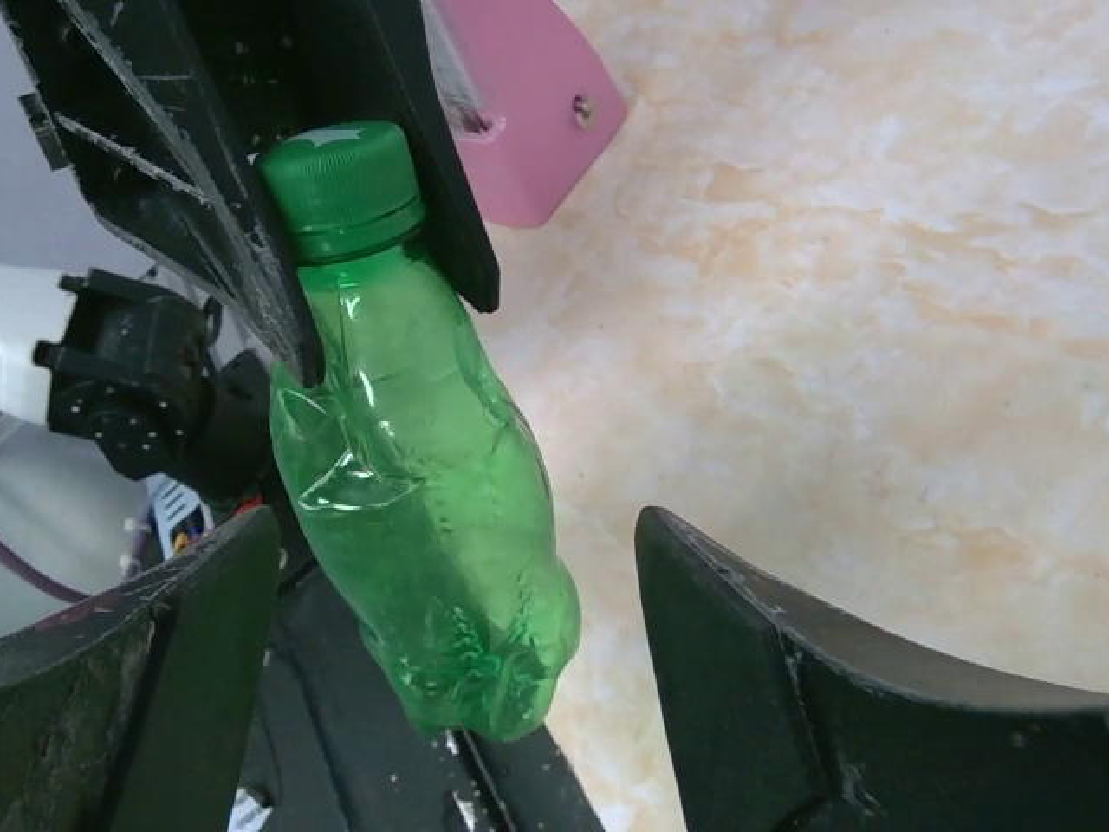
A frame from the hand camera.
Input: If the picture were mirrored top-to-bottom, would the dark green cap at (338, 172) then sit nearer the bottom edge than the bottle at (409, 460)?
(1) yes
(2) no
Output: 1
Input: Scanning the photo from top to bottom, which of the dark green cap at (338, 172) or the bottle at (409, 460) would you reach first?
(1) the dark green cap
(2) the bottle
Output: 1
